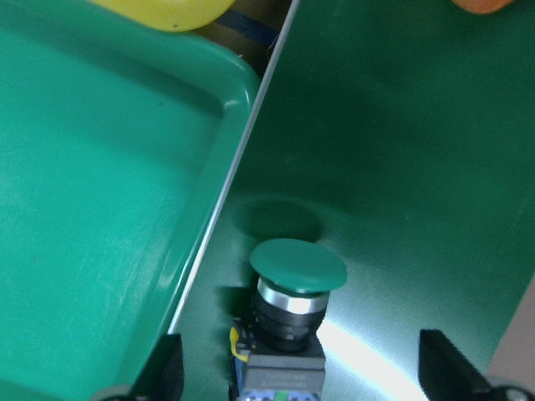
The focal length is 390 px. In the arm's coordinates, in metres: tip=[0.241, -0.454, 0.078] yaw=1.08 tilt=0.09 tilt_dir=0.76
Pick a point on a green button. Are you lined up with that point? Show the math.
Green button: at (303, 267)
Going straight down, the gripper lands at: (297, 340)
Gap right in the picture ≈ 0.002 m
Gap up in the picture ≈ 0.032 m
Picture right, in the arm's axes = (cos(yaw), sin(yaw)) = (cos(1.08), sin(1.08)) = (0.471, 0.882)
Picture up, in the arm's axes = (-sin(yaw), cos(yaw)) = (-0.882, 0.471)
Move = gap right * picture right + gap up * picture up = 0.002 * (0.471, 0.882) + 0.032 * (-0.882, 0.471) = (-0.027, 0.017) m
Target = tip + move = (0.241, -0.454) + (-0.027, 0.017) = (0.214, -0.437) m
Distance to move = sqrt((-0.027)^2 + 0.017^2) = 0.032 m
Lined up (within 0.02 m)? 0.032 >= 0.02, so no
